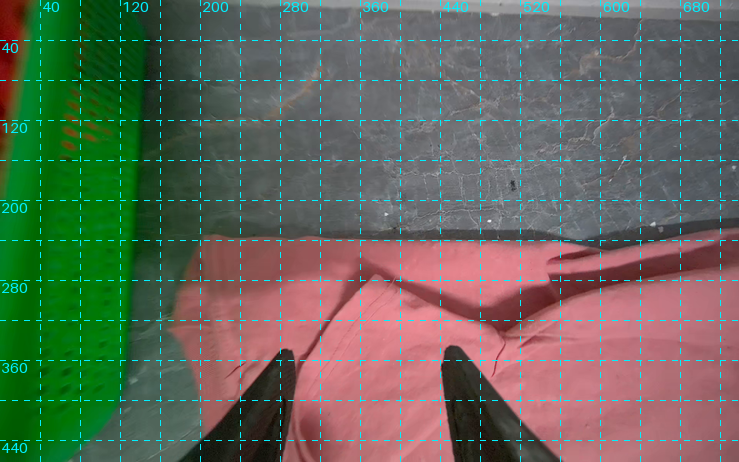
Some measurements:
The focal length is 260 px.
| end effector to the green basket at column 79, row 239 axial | 6.6 cm |
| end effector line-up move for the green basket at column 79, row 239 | Left: 16.0 cm, up: 1.5 cm |
